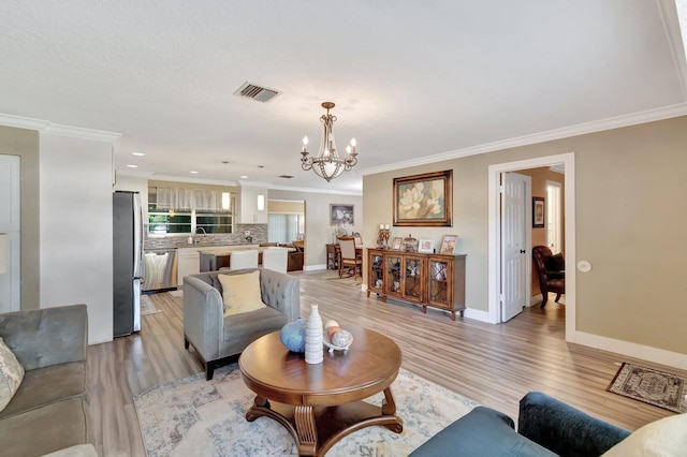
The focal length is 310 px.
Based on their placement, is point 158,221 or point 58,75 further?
point 158,221

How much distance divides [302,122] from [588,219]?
10.9 feet

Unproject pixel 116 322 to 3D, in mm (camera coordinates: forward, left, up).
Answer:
(3771, 2735, -1132)

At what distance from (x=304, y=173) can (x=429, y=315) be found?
377 cm

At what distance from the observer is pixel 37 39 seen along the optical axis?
1.80 metres

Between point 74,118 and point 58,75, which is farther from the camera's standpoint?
point 74,118

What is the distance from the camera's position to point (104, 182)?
3637mm

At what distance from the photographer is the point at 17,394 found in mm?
1665

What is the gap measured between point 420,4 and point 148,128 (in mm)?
3210

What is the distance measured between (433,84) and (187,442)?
300 cm

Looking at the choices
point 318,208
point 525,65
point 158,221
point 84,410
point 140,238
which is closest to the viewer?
point 84,410

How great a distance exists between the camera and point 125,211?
3865 millimetres

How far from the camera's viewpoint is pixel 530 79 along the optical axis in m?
2.35

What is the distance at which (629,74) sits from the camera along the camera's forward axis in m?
2.27

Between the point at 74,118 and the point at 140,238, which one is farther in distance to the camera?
the point at 140,238

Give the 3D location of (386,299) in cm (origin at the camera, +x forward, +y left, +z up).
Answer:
(557, -77, -127)

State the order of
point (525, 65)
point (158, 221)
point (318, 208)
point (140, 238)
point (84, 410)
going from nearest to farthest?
point (84, 410) → point (525, 65) → point (140, 238) → point (158, 221) → point (318, 208)

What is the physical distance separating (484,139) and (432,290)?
2.25 metres

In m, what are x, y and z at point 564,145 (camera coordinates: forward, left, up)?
(3.64, -2.57, 0.97)

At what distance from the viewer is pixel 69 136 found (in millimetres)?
3455

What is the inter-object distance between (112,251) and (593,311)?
5535mm

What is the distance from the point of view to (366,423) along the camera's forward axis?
200 centimetres

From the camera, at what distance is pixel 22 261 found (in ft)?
10.5
